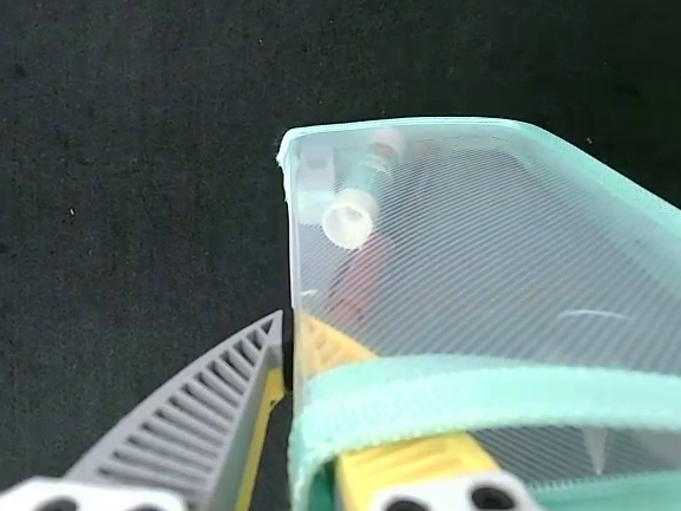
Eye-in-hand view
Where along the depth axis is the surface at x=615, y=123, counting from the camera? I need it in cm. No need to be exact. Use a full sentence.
The image puts the surface at x=615, y=123 at a depth of 28 centimetres.
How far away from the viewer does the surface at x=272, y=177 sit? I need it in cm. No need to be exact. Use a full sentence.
From the lens, the surface at x=272, y=177 is about 27 centimetres away.
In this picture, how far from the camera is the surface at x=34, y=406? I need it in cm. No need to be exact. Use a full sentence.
The surface at x=34, y=406 appears at a camera distance of 27 centimetres.
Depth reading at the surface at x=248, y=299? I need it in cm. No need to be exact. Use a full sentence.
In this image, the depth of the surface at x=248, y=299 is roughly 27 centimetres.
